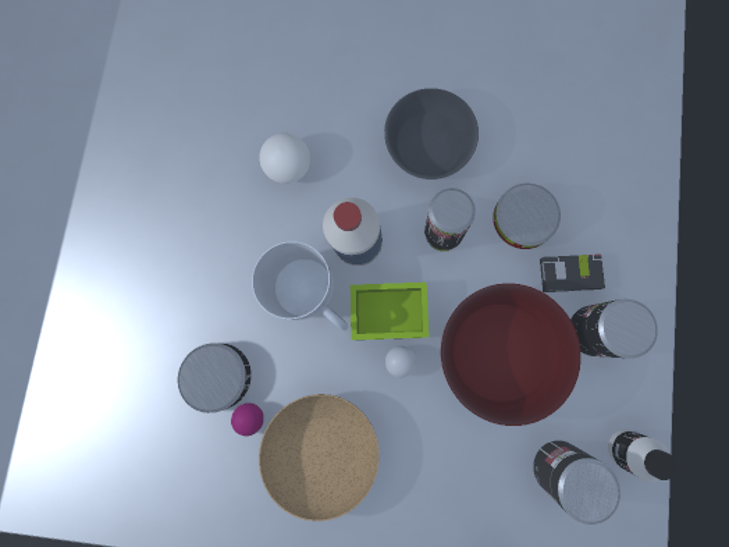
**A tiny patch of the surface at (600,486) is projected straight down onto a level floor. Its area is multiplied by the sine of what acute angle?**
90 degrees

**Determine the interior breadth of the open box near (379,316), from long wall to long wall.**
5.5 centimeters

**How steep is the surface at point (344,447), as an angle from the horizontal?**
0 degrees

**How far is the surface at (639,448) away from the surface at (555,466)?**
10.3 centimeters

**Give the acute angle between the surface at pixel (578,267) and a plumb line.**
90 degrees

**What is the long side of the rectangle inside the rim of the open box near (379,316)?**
8.3 centimeters

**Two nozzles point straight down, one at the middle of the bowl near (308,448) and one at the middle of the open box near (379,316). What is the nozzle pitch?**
19.2 centimeters

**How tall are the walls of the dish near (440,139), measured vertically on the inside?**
4.0 centimeters

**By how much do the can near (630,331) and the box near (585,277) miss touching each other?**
2.1 centimeters

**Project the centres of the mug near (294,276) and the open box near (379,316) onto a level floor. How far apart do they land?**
12.0 centimeters

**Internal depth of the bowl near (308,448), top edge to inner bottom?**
4.0 centimeters

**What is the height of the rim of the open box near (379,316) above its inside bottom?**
3.6 centimeters

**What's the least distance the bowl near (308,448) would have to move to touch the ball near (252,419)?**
1.4 centimeters

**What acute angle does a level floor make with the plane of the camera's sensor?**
8 degrees

